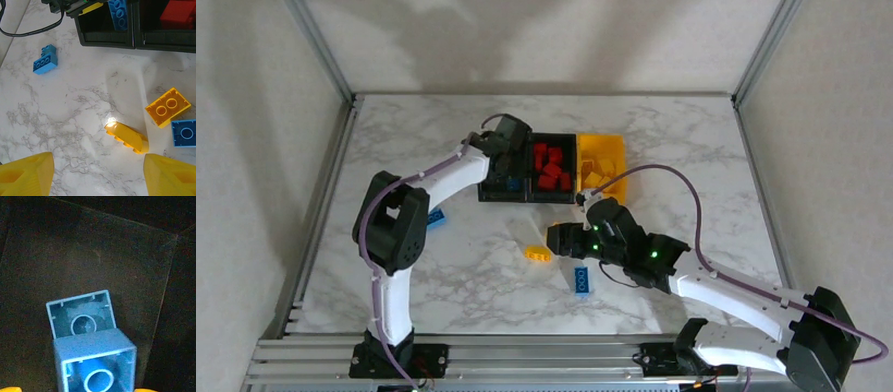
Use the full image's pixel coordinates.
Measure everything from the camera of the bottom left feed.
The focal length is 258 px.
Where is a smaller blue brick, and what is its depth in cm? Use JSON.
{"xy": [80, 313], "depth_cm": 13.1}
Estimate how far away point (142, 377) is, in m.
0.15
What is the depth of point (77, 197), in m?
0.14
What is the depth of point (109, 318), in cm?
13.1
